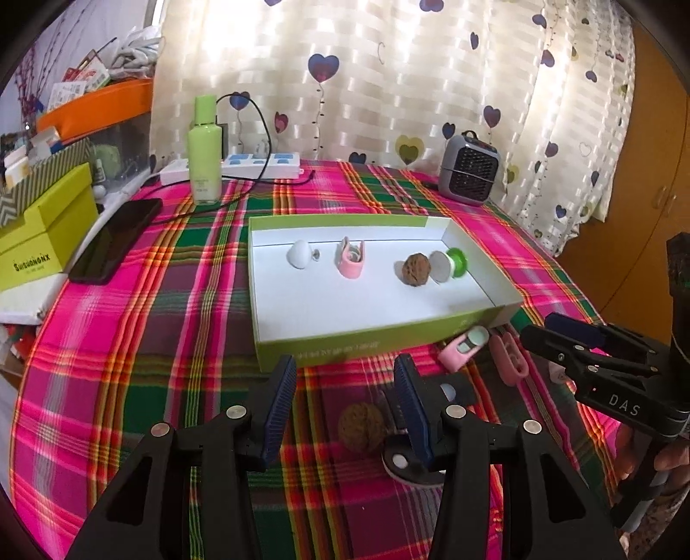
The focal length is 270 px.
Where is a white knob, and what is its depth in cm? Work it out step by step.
Position in the image: (300, 254)
Edge pixels: (293, 266), (307, 241)
Span in pixels = sqrt((307 - 293)**2 + (266 - 241)**2) = 29 px
Real span ~ 2.6 cm
Distance = focal length * real span / span in pixels = 270 * 2.6 / 29 = 24.2 cm
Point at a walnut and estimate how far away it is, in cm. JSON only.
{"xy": [361, 427], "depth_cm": 13.5}
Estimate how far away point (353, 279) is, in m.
0.248
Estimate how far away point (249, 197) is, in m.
0.342
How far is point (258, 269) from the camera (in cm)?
23.8
